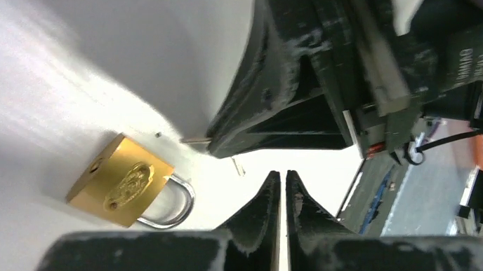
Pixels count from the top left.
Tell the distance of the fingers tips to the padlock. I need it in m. 0.073
